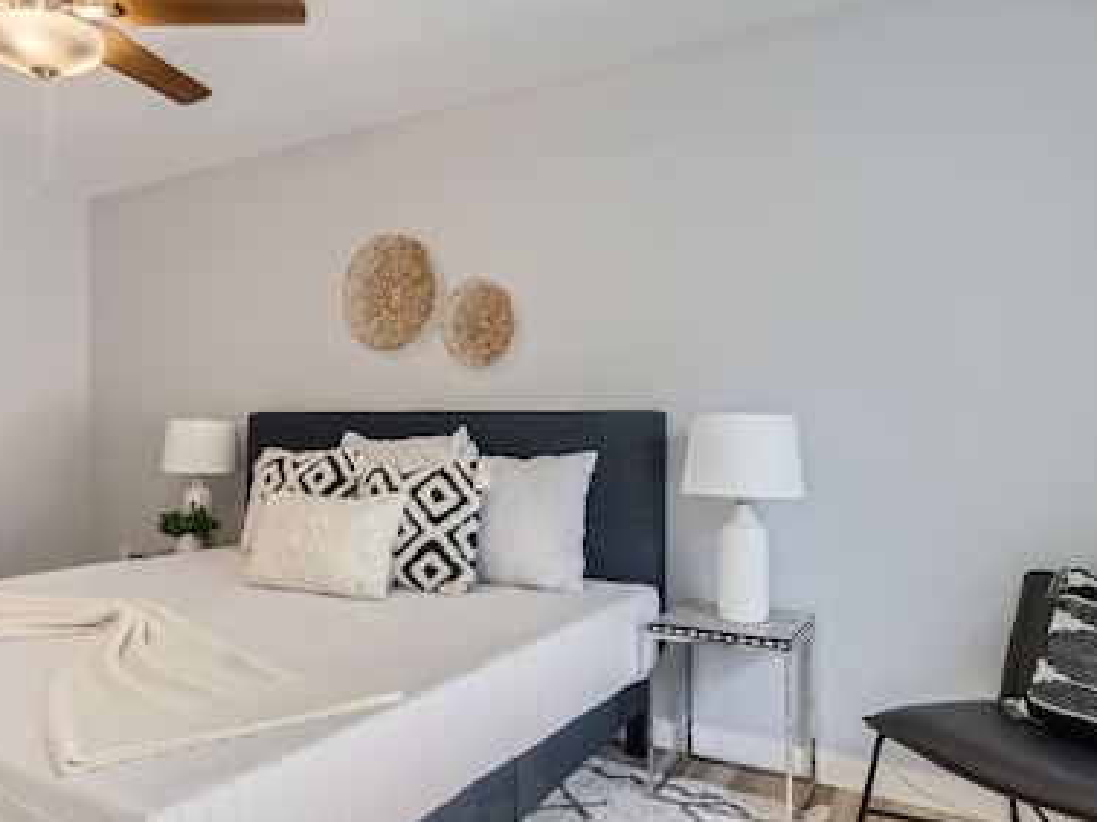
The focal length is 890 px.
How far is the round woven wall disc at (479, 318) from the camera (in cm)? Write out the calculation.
Opposite edges: (479, 278), (479, 370)
True span ~ 38.7 cm
Apparent span = 370 - 278 = 92 px
Distance = focal length * true span / apparent span = 890 * 38.7 / 92 = 374.4 cm
